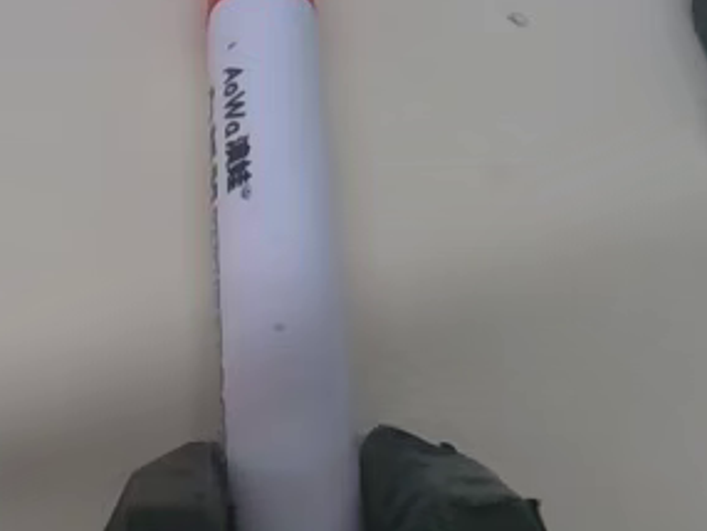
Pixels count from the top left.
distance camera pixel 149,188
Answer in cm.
12cm

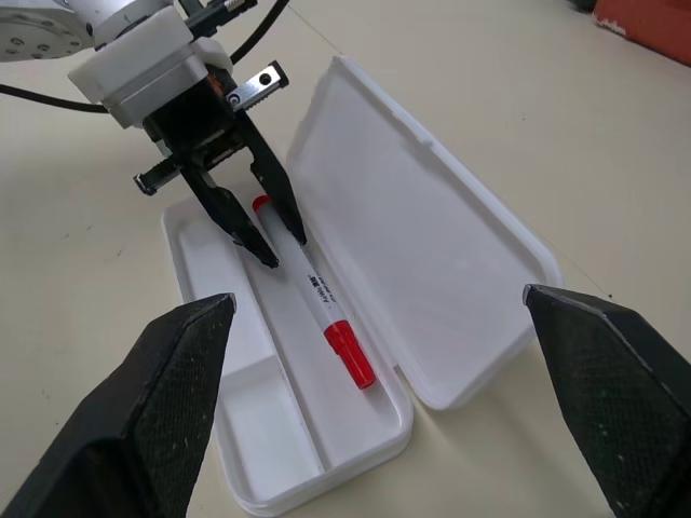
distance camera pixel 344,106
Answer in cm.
26cm

